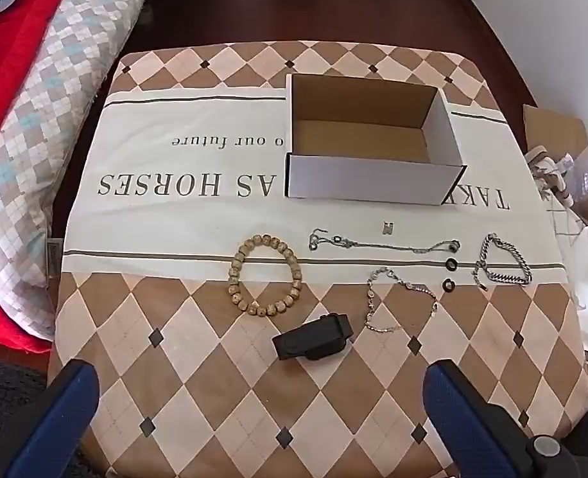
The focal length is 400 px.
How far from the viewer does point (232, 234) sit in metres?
0.392

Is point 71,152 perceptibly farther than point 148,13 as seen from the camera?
No

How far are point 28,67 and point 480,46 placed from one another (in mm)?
1563

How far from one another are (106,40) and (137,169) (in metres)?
0.344

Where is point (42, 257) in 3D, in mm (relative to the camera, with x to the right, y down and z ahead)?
(-312, 22, 419)

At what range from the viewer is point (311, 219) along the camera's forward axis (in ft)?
1.328

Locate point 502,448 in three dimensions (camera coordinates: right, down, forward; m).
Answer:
(0.046, 0.044, 0.067)

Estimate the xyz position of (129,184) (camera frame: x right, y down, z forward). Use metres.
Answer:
(-0.183, -0.062, 0.414)

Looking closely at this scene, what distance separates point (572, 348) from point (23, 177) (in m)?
0.692

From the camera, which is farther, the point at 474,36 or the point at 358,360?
the point at 474,36

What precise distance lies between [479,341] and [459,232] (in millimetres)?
120

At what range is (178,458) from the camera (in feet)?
0.948

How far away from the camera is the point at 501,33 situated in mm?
1225

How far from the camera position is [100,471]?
0.897 feet

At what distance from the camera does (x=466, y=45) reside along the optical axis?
4.398ft

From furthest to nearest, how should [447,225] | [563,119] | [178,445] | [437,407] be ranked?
[563,119] > [447,225] > [178,445] > [437,407]

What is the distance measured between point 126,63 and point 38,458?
58.6cm

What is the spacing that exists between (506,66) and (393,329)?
134.4cm

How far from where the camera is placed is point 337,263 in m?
0.383

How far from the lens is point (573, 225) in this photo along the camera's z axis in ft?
2.407

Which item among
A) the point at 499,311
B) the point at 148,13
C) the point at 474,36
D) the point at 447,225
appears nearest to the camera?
the point at 499,311

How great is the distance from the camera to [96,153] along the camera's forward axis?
43.2cm
